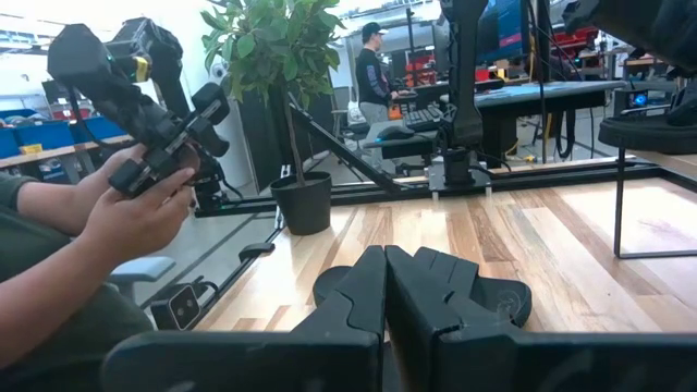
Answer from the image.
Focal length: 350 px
Input: Next, the distance between the surface at (462,35) and the surface at (273,283).
1) 1017 mm
2) 521 mm
3) 1984 mm
4) 267 mm
Output: 2) 521 mm
Input: What distance is there between the surface at (520,318) and the surface at (427,198)?
1) 441 mm
2) 864 mm
3) 225 mm
4) 114 mm
Output: 1) 441 mm
Input: Depth estimate for the surface at (427,198), please.
1) 445 mm
2) 763 mm
Output: 2) 763 mm
Input: Is the surface at (174,199) nearer to the point the photo was taken from than the surface at (418,127)?
1) Yes
2) No
Output: 1) Yes
Input: am i right that the surface at (462,35) is further from camera than the surface at (273,283)
1) Yes
2) No
Output: 1) Yes
Input: How far off is the surface at (418,127) from the surface at (174,199)?
1) 519 mm
2) 139 mm
3) 1002 mm
4) 269 mm
Output: 3) 1002 mm
